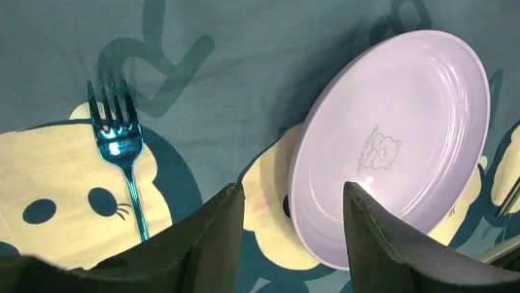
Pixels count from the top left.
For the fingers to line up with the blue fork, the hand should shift 9.5 centimeters left.
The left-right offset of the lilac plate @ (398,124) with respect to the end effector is 8.5 centimeters right.
